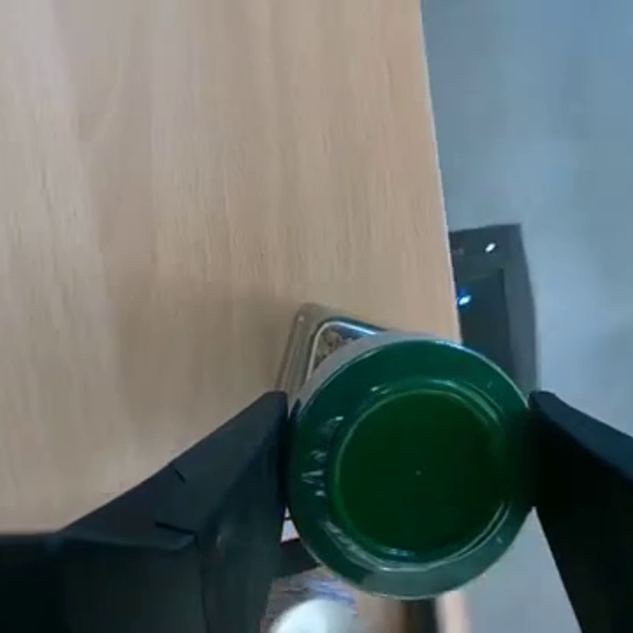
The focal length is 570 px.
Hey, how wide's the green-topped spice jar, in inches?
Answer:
1.6 in
